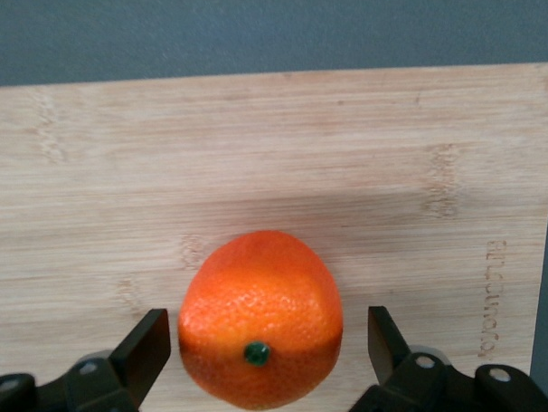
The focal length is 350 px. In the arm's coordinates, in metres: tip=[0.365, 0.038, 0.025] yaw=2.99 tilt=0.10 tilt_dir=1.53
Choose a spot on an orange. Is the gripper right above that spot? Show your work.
Orange: pixel (260, 320)
Where the gripper would land: (270, 331)
Error right in the picture ≈ 0.000 m
Error up in the picture ≈ 0.028 m
Picture right, in the arm's axes = (cos(yaw), sin(yaw)) = (cos(2.99), sin(2.99)) = (-0.989, 0.151)
Picture up, in the arm's axes = (-sin(yaw), cos(yaw)) = (-0.151, -0.989)
Move = error right × picture right + error up × picture up = 0.000 × (-0.989, 0.151) + 0.028 × (-0.151, -0.989) = (-0.004, -0.028) m
New position = tip + move = (0.365, 0.038) + (-0.004, -0.028) = (0.361, 0.010) m
Distance to move = √((-0.004)² + (-0.028)²) = 0.028 m
Lined up (within 0.02 m)? 0.028 ≥ 0.02, so no
